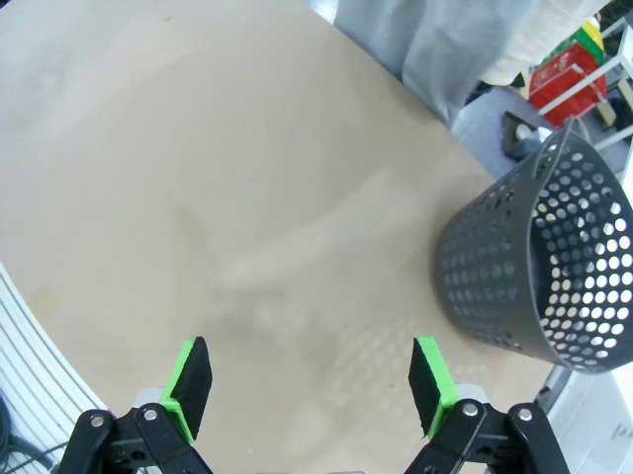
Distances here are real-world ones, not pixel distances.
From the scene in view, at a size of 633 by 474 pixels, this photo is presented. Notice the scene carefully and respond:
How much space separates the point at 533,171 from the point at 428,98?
251mm

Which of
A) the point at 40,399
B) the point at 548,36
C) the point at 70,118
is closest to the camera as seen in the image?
the point at 548,36

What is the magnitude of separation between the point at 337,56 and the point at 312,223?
0.256m

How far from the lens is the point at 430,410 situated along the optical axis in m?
0.103

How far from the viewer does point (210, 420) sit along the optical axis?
355 millimetres

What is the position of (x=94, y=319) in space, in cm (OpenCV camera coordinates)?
(-24.9, 8.1, 34.6)

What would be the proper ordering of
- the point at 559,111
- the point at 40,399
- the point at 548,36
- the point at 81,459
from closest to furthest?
1. the point at 81,459
2. the point at 548,36
3. the point at 40,399
4. the point at 559,111

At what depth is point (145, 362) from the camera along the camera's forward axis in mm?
351

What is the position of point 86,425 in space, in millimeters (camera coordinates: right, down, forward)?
(-64, 49, 77)

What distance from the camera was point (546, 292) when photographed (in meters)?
0.454

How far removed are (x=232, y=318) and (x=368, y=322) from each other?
155 mm

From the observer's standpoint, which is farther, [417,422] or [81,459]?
[417,422]

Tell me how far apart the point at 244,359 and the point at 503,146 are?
5.375 feet

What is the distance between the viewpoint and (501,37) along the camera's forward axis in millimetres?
313

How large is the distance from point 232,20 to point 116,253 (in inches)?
14.47

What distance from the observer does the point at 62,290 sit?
1.122ft

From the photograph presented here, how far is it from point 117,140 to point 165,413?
403 mm

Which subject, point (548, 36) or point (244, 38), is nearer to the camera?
point (548, 36)

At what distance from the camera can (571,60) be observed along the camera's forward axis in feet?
4.133

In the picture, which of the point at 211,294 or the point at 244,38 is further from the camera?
the point at 244,38

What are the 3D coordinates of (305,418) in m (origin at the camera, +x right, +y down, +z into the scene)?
(-0.013, 0.193, 0.377)

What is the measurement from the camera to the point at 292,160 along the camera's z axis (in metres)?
0.427

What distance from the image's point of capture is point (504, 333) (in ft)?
1.029
